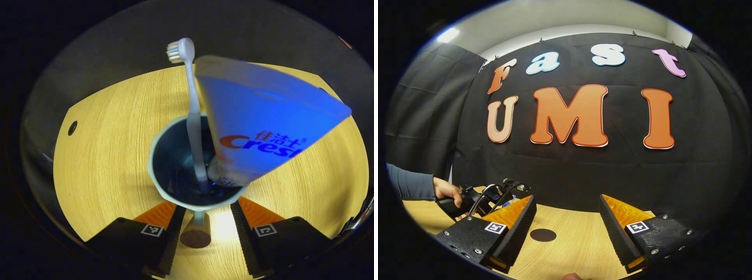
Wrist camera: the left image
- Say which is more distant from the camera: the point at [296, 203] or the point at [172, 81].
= point at [172, 81]
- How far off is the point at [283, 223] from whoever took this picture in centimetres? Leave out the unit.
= 4.9
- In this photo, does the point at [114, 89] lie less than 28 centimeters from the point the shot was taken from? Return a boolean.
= False
